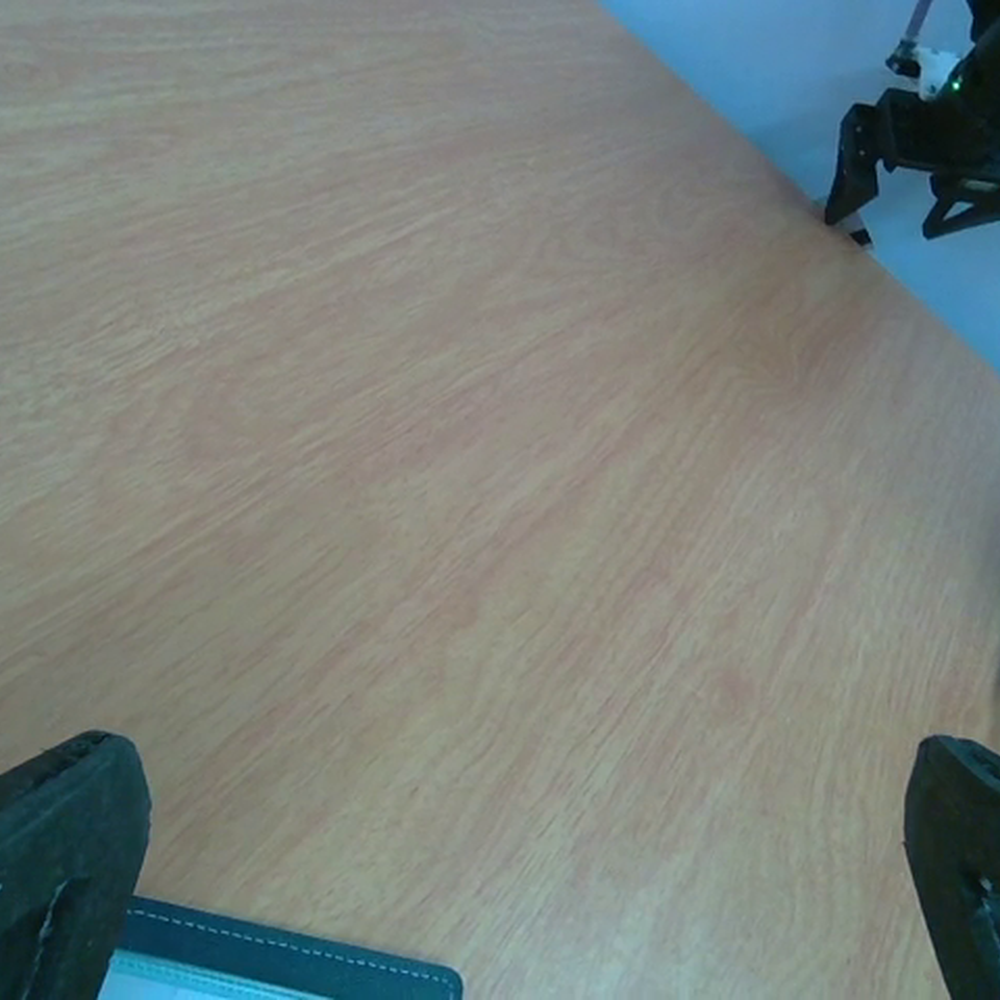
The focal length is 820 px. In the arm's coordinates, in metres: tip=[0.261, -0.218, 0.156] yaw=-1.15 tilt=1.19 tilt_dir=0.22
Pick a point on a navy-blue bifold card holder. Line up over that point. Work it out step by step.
Navy-blue bifold card holder: pixel (178, 953)
Where the gripper would land: (260, 966)
Gap right in the picture ~ -0.019 m
Gap up in the picture ~ 0.001 m
Picture right, in the arm's axes = (cos(yaw), sin(yaw)) = (cos(-1.15), sin(-1.15)) = (0.408, -0.913)
Picture up, in the arm's axes = (-sin(yaw), cos(yaw)) = (0.913, 0.408)
Move = gap right * picture right + gap up * picture up = -0.019 * (0.408, -0.913) + 0.001 * (0.913, 0.408) = (-0.007, 0.018) m
New position = tip + move = (0.261, -0.218) + (-0.007, 0.018) = (0.254, -0.200) m
Distance to move = sqrt((-0.007)**2 + 0.018**2) = 0.019 m
Lined up to begin with (within 0.02 m)? 0.019 < 0.02, so yes
